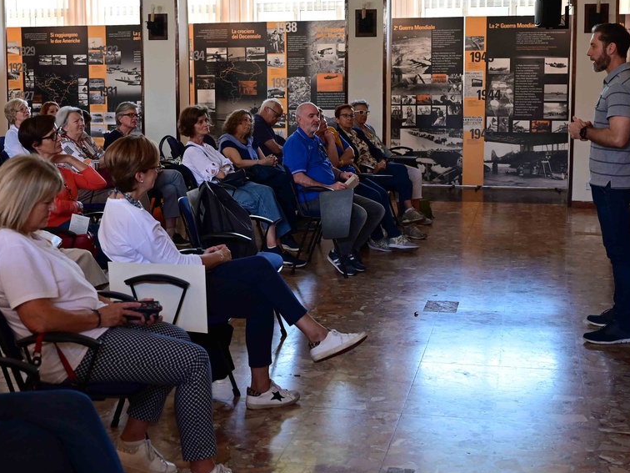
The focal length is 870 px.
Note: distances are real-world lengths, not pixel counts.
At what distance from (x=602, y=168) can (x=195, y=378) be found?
2960mm

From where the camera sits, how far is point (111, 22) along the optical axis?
1381 centimetres

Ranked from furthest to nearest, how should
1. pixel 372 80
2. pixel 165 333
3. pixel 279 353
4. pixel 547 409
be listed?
pixel 372 80
pixel 279 353
pixel 547 409
pixel 165 333

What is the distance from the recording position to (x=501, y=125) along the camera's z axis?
1193cm

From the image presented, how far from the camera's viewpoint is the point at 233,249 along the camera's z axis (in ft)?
16.6

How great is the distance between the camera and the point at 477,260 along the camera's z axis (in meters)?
7.44

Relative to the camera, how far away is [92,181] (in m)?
6.52

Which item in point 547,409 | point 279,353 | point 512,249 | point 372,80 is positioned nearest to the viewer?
point 547,409

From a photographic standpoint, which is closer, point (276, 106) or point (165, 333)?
point (165, 333)

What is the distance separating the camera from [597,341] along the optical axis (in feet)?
16.3

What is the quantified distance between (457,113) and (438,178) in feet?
3.12

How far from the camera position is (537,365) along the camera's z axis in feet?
15.0

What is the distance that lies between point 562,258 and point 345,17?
5177 millimetres

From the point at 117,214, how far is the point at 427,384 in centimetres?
173

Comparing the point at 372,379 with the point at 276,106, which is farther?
the point at 276,106

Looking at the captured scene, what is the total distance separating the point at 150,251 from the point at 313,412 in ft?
3.37

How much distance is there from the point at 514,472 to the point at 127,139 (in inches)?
80.7

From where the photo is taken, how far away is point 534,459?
3.38 meters

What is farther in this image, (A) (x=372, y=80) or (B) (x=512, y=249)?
(A) (x=372, y=80)

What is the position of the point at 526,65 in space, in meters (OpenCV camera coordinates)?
(2.83, -2.29, 11.67)

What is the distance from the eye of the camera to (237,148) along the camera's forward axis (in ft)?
26.2

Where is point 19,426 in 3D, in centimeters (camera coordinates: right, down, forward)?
(-78, 50, 230)

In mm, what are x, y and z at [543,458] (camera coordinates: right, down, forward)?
(889, 861, 3392)
